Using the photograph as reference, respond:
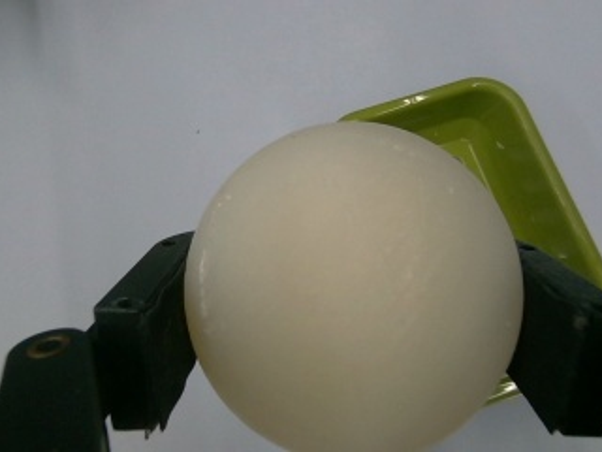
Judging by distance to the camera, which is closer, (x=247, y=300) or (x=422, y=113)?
(x=247, y=300)

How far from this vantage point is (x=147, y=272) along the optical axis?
78 mm

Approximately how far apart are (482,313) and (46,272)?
216mm

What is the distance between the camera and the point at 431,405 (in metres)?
0.072

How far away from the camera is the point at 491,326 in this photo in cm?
7.6

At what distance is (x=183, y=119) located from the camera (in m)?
0.231

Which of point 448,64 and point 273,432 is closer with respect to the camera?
point 273,432

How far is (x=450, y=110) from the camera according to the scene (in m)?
0.190

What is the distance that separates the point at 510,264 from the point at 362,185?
0.110 feet

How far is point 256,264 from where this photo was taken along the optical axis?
73mm

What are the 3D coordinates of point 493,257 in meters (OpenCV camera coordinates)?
(0.036, 0.006, 0.077)

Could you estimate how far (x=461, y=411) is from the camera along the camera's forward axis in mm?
75

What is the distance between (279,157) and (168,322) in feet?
0.120

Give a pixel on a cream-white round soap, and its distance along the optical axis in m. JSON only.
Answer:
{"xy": [354, 283], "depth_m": 0.072}

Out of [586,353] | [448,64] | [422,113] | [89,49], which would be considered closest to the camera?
[586,353]

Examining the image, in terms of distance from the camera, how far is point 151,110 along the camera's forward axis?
0.768ft

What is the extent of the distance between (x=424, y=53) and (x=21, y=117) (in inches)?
9.35

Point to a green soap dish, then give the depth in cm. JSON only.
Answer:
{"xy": [503, 149], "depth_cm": 18.9}

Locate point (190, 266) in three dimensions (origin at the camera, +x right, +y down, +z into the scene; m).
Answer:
(-0.021, 0.008, 0.078)
